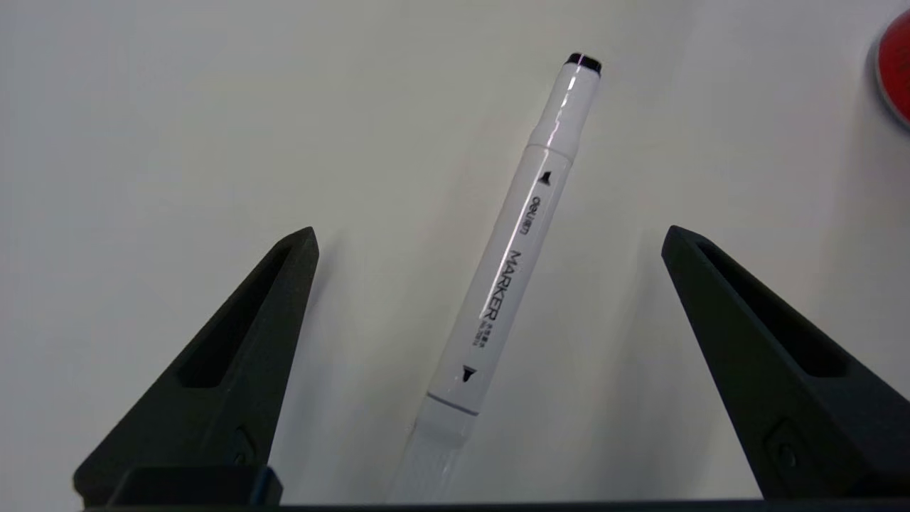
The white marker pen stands 1.6 centimeters high.
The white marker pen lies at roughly 13.1 centimeters from the camera.
